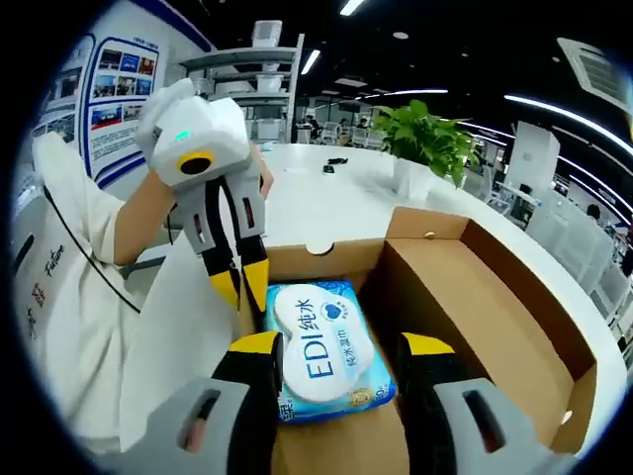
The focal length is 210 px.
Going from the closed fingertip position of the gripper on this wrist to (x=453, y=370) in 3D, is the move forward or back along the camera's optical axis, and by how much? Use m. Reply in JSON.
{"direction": "back", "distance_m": 0.068}

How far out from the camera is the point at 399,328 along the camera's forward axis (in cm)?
20.0

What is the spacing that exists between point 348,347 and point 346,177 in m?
0.709

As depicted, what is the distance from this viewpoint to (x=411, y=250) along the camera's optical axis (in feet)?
0.709

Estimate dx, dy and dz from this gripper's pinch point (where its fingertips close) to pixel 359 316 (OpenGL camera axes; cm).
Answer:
(1.2, -1.0, -4.7)

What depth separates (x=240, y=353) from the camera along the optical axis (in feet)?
0.246

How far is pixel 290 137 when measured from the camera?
206.0 cm

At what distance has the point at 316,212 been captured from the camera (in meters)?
0.484

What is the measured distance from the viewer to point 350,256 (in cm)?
22.4

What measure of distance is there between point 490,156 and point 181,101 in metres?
5.701

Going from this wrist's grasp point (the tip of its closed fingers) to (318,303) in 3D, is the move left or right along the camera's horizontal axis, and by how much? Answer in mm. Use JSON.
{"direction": "left", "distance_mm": 24}

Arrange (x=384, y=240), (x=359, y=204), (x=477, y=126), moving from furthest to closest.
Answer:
1. (x=477, y=126)
2. (x=359, y=204)
3. (x=384, y=240)

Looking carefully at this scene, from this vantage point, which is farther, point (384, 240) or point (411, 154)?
point (411, 154)

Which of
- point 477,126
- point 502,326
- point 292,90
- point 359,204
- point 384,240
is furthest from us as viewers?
point 477,126

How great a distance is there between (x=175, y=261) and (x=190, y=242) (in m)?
0.197

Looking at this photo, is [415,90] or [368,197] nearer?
[368,197]

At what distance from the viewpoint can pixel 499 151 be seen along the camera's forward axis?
3456mm

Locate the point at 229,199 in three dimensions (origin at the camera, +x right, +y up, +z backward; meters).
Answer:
(-0.087, 0.035, -0.157)

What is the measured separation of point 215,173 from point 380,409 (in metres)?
0.251

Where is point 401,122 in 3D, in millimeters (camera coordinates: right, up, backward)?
(208, 367, -541)

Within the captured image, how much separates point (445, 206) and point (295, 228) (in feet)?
1.814

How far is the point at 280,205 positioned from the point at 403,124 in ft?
1.436

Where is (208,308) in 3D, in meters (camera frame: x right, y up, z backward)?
(-0.160, -0.085, -0.222)

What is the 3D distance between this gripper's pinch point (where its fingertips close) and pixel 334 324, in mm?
38

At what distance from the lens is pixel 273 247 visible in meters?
0.194

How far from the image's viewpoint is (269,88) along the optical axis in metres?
1.792

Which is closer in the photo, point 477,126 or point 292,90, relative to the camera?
point 292,90
